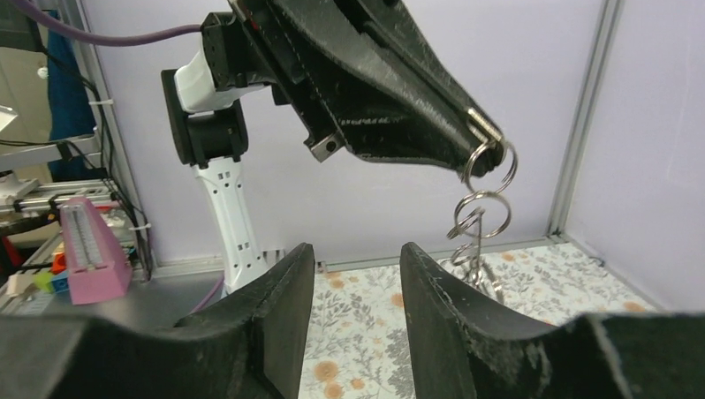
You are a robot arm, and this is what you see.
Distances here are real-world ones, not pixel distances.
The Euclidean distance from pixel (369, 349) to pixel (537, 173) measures 62.5 centimetres.
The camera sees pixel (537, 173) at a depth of 95.7 centimetres.
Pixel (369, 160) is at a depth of 19.8 centimetres.
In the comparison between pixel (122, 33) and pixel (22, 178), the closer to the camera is pixel (122, 33).
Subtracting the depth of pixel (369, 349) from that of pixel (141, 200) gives 15.6 centimetres.
